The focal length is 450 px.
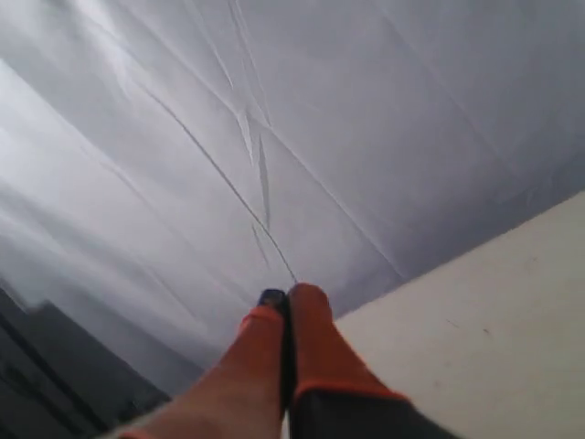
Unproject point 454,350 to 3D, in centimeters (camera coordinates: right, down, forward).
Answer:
(18.8, 17.3, 52.2)

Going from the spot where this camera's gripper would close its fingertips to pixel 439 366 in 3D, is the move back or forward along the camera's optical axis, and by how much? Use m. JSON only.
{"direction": "forward", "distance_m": 0.397}

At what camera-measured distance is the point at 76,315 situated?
102.3 cm

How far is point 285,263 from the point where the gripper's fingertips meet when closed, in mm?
731

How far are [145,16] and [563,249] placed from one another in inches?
24.76

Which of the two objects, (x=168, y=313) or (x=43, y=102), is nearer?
(x=43, y=102)

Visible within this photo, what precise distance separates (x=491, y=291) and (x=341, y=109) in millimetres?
324

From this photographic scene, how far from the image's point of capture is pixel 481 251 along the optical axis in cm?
64.7

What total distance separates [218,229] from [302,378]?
76.8cm

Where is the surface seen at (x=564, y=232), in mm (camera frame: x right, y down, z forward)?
(337, 40, 562)

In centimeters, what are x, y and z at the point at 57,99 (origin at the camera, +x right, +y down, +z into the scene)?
(-37.6, -16.3, 73.1)

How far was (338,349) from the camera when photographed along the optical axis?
8.5cm

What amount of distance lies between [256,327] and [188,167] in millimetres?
702

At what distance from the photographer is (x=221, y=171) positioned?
2.518 ft

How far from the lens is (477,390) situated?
455 mm

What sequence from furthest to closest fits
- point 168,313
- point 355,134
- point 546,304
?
point 168,313 > point 355,134 > point 546,304

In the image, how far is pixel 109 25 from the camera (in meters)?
0.662

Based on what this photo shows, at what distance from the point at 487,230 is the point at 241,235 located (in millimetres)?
421

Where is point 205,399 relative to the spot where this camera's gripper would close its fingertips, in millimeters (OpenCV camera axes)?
(-12, -2, -53)

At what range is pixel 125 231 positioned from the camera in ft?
2.839

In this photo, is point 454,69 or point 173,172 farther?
point 173,172

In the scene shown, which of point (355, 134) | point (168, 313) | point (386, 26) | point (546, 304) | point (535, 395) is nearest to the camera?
point (535, 395)

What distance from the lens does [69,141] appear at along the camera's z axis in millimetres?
769

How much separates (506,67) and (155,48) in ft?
1.626

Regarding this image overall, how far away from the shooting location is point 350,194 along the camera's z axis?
0.748 meters

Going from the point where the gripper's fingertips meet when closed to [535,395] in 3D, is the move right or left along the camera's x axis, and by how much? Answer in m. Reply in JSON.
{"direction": "right", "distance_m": 0.221}

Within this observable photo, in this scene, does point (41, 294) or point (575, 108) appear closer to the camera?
point (575, 108)
